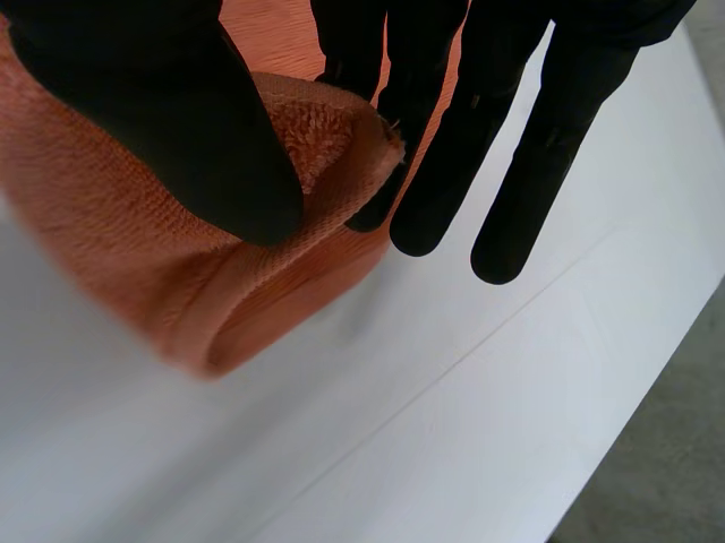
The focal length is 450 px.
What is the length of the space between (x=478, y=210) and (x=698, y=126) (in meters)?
0.42

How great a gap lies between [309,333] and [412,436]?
0.09 meters

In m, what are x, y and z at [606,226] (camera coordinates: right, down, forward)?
(0.218, -0.036, 0.390)

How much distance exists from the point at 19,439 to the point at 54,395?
0.02m

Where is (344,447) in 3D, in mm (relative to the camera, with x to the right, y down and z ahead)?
(-7, 94, 233)

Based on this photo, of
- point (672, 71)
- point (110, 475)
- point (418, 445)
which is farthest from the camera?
point (672, 71)

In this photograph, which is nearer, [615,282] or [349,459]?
[349,459]

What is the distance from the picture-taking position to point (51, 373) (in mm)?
163

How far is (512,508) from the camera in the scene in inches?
11.89

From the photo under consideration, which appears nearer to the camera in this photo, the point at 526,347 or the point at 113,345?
the point at 113,345

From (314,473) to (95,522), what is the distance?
9.5 cm

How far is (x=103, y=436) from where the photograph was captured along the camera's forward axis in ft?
0.56

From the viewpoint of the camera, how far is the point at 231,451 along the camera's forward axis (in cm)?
20.0

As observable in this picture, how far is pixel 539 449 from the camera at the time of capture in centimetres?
32.0

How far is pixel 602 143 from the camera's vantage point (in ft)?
1.28

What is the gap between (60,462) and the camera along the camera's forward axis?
0.16 m

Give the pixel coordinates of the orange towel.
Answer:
(136, 261)

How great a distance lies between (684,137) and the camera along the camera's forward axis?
0.50 m
